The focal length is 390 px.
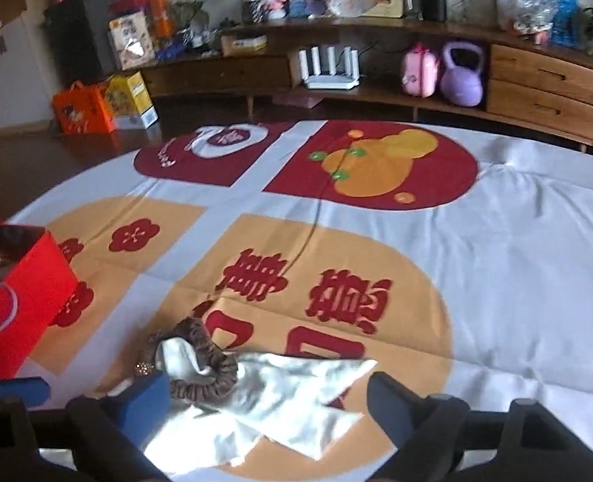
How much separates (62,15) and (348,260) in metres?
2.48

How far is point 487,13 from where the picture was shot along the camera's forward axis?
138.3cm

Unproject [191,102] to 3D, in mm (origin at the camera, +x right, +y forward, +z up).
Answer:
(-594, 2125, 819)

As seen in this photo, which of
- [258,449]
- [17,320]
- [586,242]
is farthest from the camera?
[586,242]

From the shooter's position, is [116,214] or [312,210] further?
[116,214]

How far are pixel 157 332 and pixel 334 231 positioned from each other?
0.558 ft

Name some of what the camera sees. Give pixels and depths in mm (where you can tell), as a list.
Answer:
- low sideboard (541, 85): 1189 mm
- scrunchie (203, 360): 225 mm
- red box (12, 316)
- cloth (279, 410): 204 mm

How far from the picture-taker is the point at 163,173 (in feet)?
1.53

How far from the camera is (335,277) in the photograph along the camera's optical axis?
11.65 inches

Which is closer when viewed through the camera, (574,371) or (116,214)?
(574,371)

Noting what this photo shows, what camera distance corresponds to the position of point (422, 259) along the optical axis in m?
0.30

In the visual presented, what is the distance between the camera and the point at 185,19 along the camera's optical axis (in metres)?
1.93

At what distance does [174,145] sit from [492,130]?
4.488 ft

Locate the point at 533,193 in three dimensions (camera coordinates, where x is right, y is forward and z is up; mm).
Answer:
(253, 361, 57)

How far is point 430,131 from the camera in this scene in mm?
489

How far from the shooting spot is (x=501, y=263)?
29.0 cm

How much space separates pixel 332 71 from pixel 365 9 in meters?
0.35

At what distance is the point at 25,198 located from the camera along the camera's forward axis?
64.43 inches
